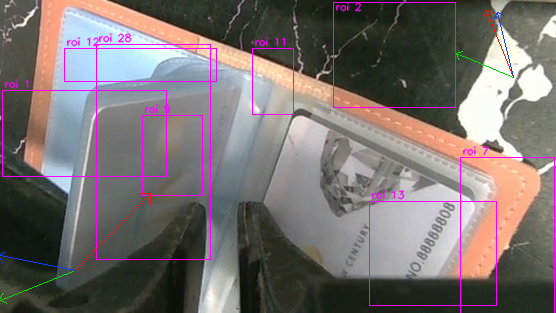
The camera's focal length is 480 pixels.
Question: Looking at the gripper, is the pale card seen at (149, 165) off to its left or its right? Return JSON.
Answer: {"result": "left"}

